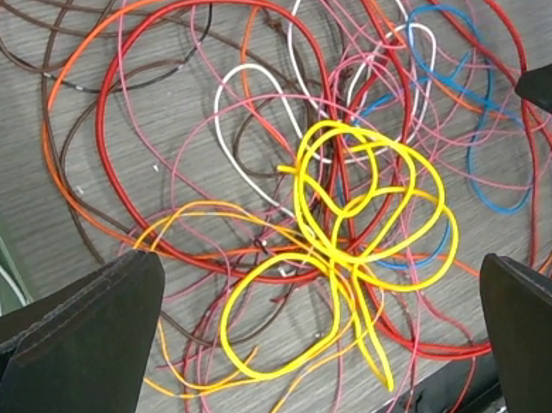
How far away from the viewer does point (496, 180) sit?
35.1 centimetres
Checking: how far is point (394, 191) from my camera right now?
29.8 centimetres
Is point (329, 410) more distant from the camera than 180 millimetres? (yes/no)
yes
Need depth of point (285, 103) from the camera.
27.2 centimetres
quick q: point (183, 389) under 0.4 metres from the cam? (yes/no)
yes
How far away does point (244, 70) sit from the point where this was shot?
28.4 centimetres
